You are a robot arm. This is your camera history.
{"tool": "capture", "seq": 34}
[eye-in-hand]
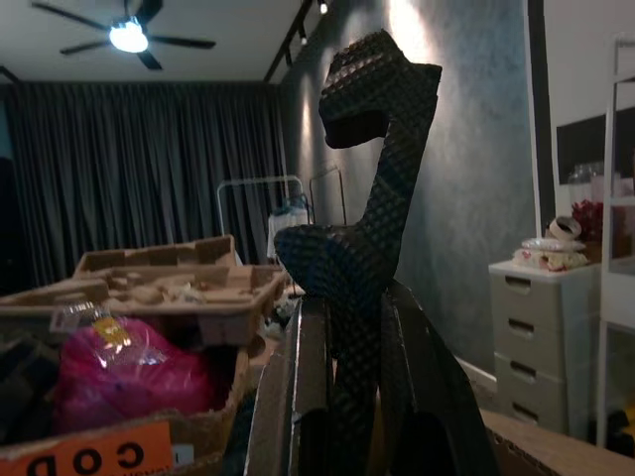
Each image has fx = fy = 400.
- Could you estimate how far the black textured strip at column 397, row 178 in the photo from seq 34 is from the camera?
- 10.1 centimetres.
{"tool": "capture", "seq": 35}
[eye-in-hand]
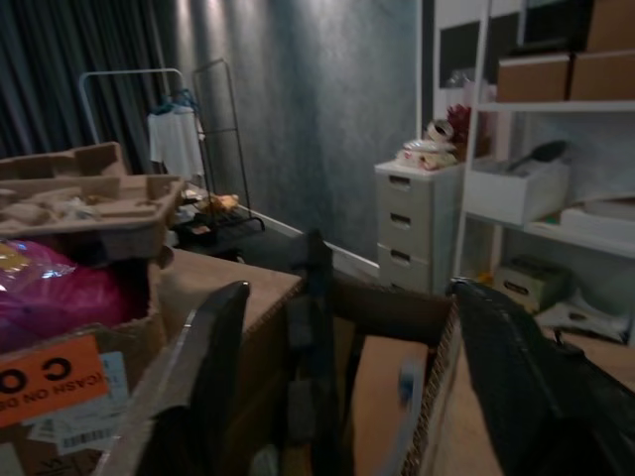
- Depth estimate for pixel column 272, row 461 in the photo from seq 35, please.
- Estimated at 26.3 centimetres.
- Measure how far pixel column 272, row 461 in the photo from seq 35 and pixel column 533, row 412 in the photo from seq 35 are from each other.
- The distance is about 23.8 centimetres.
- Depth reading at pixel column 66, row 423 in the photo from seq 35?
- I'd say 32.1 centimetres.
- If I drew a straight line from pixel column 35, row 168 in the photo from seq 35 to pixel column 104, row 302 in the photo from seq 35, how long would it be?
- Around 45.7 centimetres, point to point.
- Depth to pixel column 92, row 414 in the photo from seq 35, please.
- The camera is 32.8 centimetres from pixel column 92, row 414 in the photo from seq 35.
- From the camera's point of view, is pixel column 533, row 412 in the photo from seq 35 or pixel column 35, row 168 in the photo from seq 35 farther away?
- Pixel column 35, row 168 in the photo from seq 35 is farther.
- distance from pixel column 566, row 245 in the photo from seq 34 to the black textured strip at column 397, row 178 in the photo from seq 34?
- Roughly 131.1 centimetres.
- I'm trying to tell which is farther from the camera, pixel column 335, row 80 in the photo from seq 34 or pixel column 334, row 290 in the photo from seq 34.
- My answer is pixel column 335, row 80 in the photo from seq 34.
